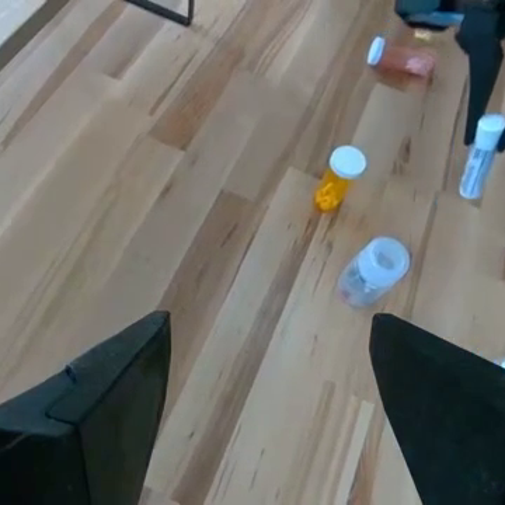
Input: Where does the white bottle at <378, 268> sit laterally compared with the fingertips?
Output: Right 8 centimeters
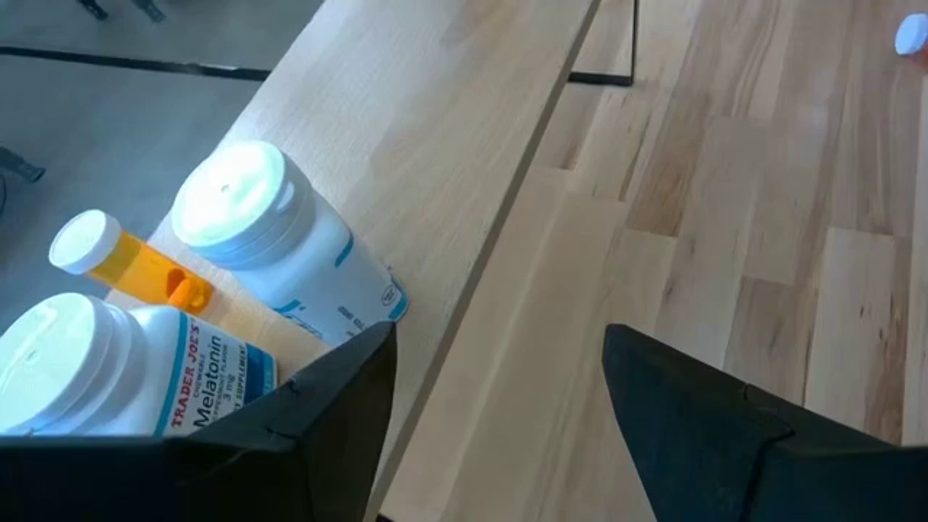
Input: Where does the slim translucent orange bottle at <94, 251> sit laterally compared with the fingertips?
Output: Left 16 centimeters
